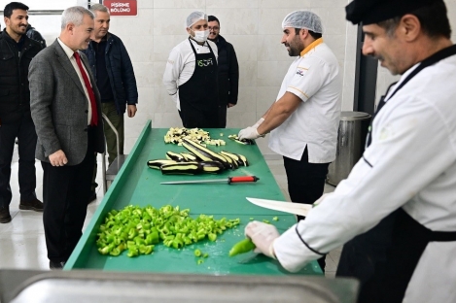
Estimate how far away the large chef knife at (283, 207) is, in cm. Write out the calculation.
Edge pixels: (247, 200), (312, 208)
True span across the line of sight ≈ 25.2 cm
Apparent span = sqrt((312 - 247)^2 + (208 - 200)^2) = 65 px
Focal length ≈ 460 px
Depth = focal length * true span / apparent span = 460 * 25.2 / 65 = 178.3 cm
